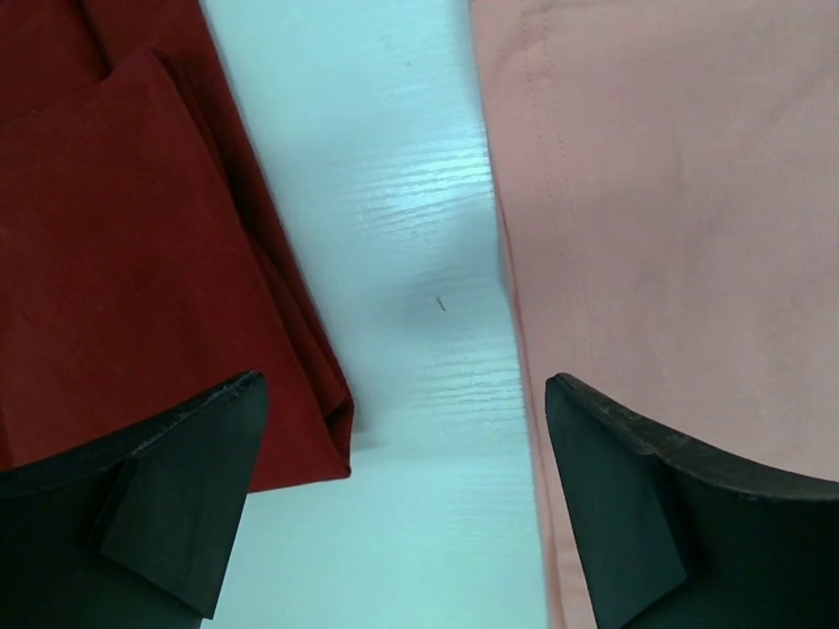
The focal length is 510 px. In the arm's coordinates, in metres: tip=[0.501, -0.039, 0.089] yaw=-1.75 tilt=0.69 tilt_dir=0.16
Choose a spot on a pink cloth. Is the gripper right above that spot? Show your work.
Pink cloth: at (665, 130)
Where the gripper would land: (454, 321)
Gap right in the picture ≈ 0.074 m
Gap up in the picture ≈ 0.072 m
Picture right, in the arm's axes = (cos(yaw), sin(yaw)) = (cos(-1.75), sin(-1.75)) = (-0.178, -0.984)
Picture up, in the arm's axes = (-sin(yaw), cos(yaw)) = (0.984, -0.178)
Move = gap right * picture right + gap up * picture up = 0.074 * (-0.178, -0.984) + 0.072 * (0.984, -0.178) = (0.058, -0.086) m
Goal = tip + move = (0.501, -0.039) + (0.058, -0.086) = (0.559, -0.125) m
Distance to move = sqrt(0.058^2 + (-0.086)^2) = 0.104 m
Lined up (within 0.02 m)? 0.104 >= 0.02, so no
